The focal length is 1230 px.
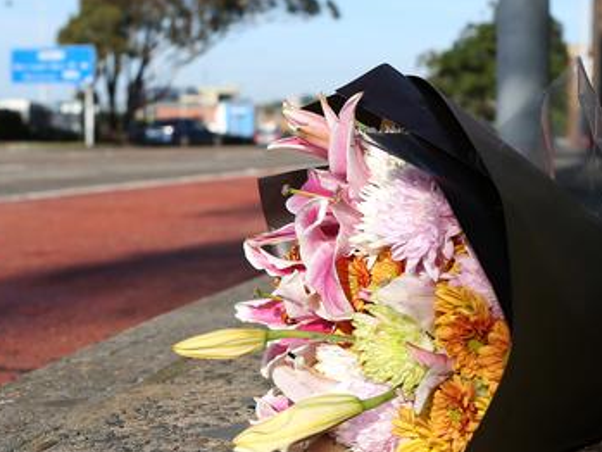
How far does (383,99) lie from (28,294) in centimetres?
501

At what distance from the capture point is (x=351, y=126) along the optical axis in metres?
2.23

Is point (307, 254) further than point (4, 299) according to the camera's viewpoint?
No

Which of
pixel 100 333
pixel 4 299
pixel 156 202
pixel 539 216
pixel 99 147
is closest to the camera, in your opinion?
pixel 539 216

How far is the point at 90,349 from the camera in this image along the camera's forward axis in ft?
13.0

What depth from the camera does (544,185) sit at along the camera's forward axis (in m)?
2.15

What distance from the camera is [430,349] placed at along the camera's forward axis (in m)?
2.11

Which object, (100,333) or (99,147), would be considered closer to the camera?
(100,333)

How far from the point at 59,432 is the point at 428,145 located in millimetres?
1143

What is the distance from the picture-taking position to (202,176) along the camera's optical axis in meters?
21.3

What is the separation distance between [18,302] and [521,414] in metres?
4.92

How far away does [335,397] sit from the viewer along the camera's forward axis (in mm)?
2155

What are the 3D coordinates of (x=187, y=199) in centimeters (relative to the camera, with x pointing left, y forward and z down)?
(142, 1528, -33)

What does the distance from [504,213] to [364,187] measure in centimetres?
33

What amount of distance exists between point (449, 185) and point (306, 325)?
46cm

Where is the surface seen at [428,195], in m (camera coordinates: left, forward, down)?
(-0.22, 2.13, -0.05)

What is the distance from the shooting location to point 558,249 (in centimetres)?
207

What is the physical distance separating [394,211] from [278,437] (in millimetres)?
441

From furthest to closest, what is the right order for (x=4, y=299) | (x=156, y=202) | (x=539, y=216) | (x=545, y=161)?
(x=156, y=202) → (x=4, y=299) → (x=545, y=161) → (x=539, y=216)

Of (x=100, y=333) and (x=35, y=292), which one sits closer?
(x=100, y=333)

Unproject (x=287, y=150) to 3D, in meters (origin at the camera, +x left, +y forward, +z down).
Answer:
(0.03, 2.48, -0.15)

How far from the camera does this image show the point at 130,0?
53.2 metres

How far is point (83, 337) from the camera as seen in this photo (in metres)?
5.52
